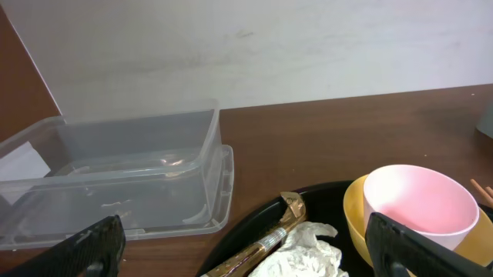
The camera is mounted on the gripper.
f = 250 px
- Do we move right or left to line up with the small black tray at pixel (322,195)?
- My answer: right.
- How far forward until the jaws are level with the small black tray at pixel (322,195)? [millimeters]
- Something like 185 millimeters.
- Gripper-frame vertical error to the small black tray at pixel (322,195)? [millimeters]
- Shift 134 millimeters down.
